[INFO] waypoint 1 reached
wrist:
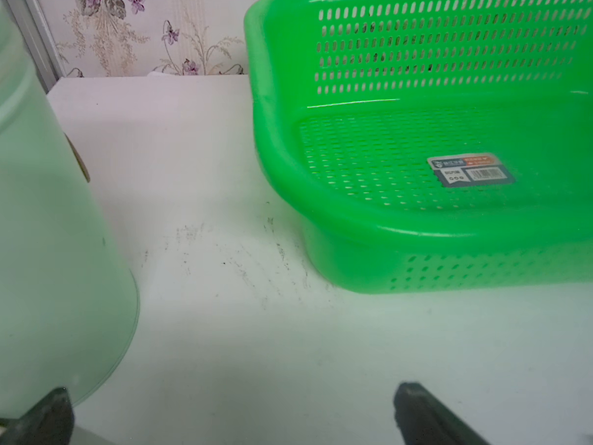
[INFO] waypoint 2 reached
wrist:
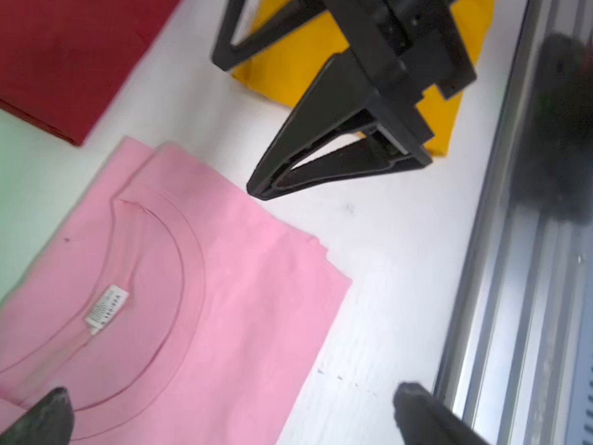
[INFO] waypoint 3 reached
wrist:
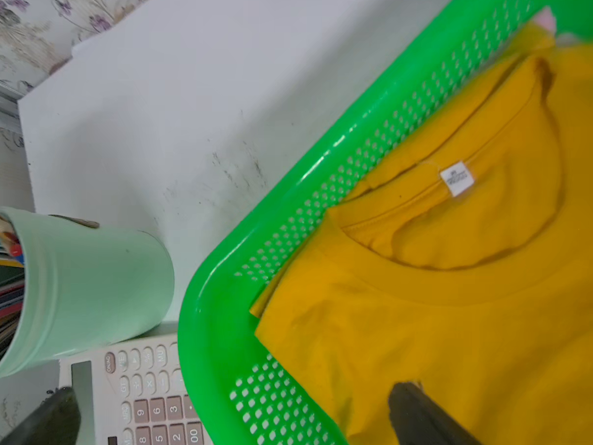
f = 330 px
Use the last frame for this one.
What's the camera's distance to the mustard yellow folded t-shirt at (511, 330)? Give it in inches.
8.7

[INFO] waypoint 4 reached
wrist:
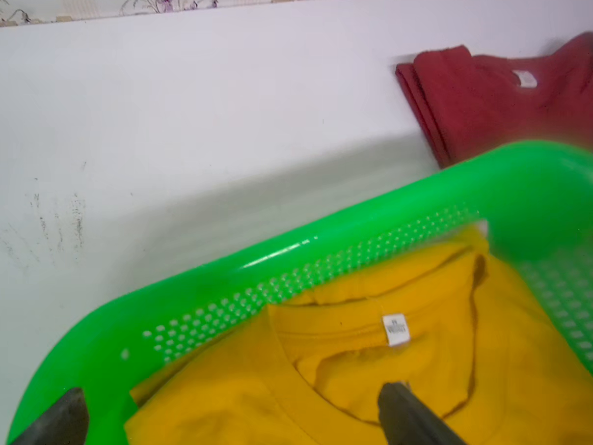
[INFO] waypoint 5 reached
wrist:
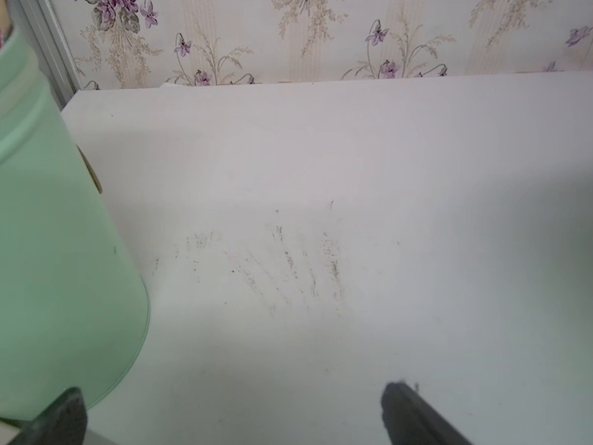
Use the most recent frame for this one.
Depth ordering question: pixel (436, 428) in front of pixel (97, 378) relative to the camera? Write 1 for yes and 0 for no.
1

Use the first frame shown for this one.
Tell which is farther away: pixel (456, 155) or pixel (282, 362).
pixel (456, 155)

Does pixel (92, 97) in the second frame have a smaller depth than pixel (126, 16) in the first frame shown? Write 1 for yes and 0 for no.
1

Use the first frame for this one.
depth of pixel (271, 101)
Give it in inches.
6.7

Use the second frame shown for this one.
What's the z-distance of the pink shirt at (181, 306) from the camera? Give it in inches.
10.0

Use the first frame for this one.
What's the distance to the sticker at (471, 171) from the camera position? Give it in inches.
11.6

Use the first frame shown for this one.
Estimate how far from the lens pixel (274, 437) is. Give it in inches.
6.3

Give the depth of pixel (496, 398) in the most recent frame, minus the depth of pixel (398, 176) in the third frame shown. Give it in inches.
-2.2

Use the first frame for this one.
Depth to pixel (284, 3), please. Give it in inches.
10.3

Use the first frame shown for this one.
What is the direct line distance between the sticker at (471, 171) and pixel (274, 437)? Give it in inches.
9.5

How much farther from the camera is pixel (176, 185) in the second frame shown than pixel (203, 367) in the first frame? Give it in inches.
4.2

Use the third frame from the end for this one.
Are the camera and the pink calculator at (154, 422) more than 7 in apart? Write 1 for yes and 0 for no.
1

